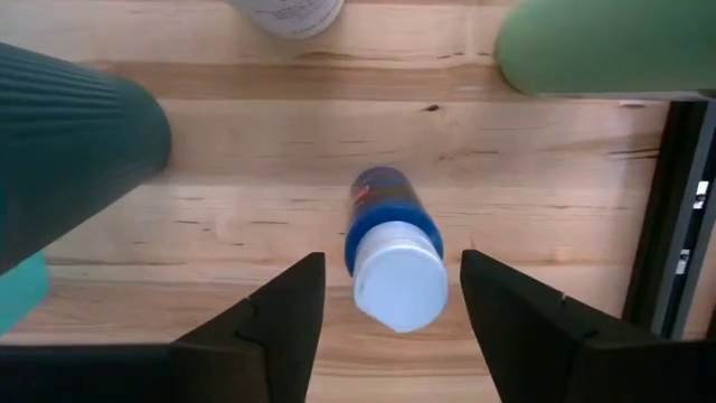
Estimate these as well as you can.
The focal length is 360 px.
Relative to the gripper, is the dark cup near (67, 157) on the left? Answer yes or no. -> Yes
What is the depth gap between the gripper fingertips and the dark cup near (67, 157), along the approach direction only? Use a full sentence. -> The dark cup near (67, 157) lies ahead of the gripper tips, along the gripper axis, by 8 millimetres.
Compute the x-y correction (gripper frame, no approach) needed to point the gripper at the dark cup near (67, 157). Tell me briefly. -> You'd move 99 millimetres left and 31 millimetres up.
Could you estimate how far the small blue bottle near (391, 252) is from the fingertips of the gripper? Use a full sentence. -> Right now, the small blue bottle near (391, 252) is 14 millimetres from the gripper tips.
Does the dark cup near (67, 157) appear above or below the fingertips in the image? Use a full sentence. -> In the image, the dark cup near (67, 157) is above the fingertips.
